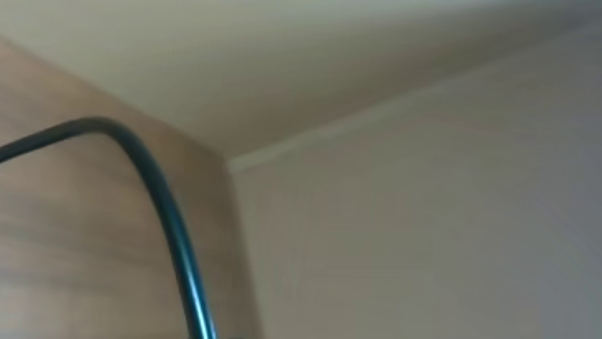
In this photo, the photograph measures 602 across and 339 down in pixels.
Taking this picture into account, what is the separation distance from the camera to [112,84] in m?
0.72

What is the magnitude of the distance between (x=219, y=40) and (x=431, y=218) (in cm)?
43.5

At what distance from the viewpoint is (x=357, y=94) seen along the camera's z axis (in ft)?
3.00

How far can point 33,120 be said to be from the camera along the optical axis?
0.58m

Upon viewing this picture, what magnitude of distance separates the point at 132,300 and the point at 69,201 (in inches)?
5.80

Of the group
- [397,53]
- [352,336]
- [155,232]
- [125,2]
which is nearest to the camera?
[125,2]

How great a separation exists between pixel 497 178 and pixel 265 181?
15.21 inches

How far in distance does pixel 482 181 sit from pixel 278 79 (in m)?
0.35

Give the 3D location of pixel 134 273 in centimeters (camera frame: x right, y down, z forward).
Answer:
(-21.5, 13.5, 66.4)

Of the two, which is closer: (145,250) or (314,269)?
(145,250)

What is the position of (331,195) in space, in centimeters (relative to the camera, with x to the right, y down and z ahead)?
(4.9, 4.4, 94.3)

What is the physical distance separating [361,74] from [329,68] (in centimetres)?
6.3

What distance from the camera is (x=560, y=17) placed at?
0.83m

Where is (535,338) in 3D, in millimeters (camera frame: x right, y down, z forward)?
(318, 232, 782)

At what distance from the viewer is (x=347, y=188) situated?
3.065ft

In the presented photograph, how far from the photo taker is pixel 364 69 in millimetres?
843

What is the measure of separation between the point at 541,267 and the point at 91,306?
2.011ft

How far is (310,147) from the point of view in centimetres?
97.8

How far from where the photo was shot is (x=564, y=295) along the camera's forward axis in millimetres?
781

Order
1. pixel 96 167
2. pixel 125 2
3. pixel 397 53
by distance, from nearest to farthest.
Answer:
1. pixel 125 2
2. pixel 96 167
3. pixel 397 53

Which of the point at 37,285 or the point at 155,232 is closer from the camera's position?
the point at 37,285

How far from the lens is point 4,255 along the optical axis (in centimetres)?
48.0
